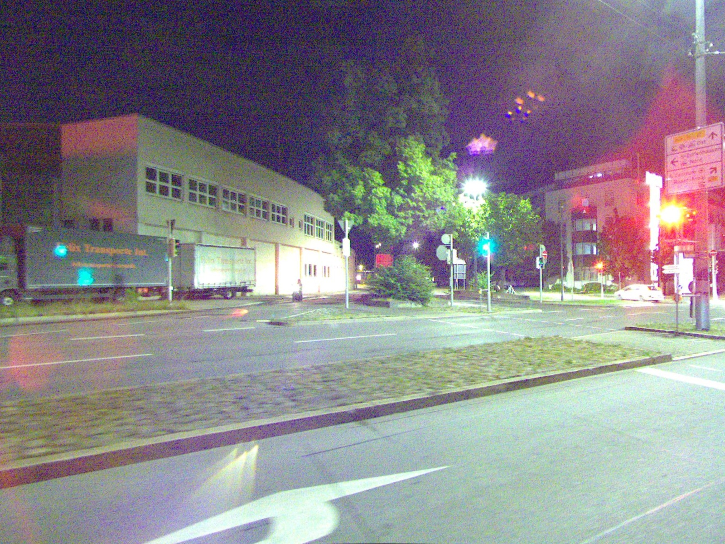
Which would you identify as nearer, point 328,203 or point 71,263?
point 71,263

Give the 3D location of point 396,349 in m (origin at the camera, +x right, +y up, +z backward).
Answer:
(0.71, -1.51, -9.04)

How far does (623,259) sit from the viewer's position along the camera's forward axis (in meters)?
58.7

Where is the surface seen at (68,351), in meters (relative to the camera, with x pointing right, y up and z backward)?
(-5.44, -1.41, -8.57)

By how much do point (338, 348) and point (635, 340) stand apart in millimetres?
6979

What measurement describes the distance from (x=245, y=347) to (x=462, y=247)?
40793 mm

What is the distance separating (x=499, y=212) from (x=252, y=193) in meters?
22.4

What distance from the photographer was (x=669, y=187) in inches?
517

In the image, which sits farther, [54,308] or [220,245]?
[220,245]

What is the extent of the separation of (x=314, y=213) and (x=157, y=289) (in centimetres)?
2867

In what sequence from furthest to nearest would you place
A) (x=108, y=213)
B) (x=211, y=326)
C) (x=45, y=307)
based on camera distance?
1. (x=108, y=213)
2. (x=45, y=307)
3. (x=211, y=326)

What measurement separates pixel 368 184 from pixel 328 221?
36051mm

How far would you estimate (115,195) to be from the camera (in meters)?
30.0

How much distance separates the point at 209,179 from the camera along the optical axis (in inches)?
1403

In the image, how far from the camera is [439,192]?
2338 cm

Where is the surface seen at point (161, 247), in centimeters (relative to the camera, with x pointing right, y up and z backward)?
(-1197, 139, -2743)

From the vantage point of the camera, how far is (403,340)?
1041 centimetres

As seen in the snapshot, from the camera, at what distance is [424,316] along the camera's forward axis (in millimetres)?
16757

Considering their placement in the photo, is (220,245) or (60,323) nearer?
(60,323)

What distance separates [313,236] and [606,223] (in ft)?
138

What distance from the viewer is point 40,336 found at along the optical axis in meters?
10.9

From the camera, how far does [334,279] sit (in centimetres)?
6437

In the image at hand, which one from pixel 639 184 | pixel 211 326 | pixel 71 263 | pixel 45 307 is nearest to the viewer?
pixel 211 326
